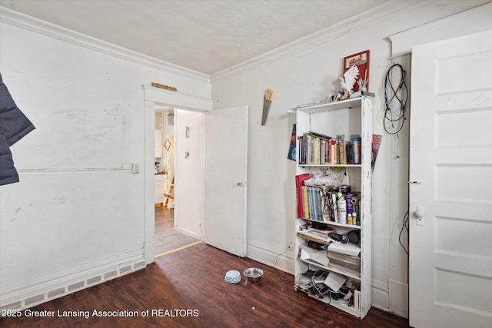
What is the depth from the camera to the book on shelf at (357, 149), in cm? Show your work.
Edges: (356, 135), (356, 164)
Real size parallel to the image plane ≈ 24.4 cm
Apparent size = 164 − 135 = 29 px
Focal length ≈ 240 px
Distance = focal length × real size / apparent size = 240 × 24.4 / 29 = 201.9 cm
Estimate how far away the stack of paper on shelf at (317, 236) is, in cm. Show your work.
Edges: (297, 233), (332, 240)
Real size parallel to the image plane ≈ 33.3 cm
Apparent size = √((332 − 297)² + (240 − 233)²) = 36 px
Distance = focal length × real size / apparent size = 240 × 33.3 / 36 = 222.0 cm
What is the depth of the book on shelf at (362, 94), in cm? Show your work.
Edges: (349, 95), (375, 94)
Real size parallel to the image plane ≈ 21.3 cm
Apparent size = √((375 − 349)² + (95 − 94)²) = 26 px
Distance = focal length × real size / apparent size = 240 × 21.3 / 26 = 196.6 cm
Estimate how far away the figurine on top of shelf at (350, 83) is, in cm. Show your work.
Edges: (353, 65), (341, 99)
Real size parallel to the image plane ≈ 32.9 cm
Apparent size = √((353 − 341)² + (99 − 65)²) = 36 px
Distance = focal length × real size / apparent size = 240 × 32.9 / 36 = 219.3 cm
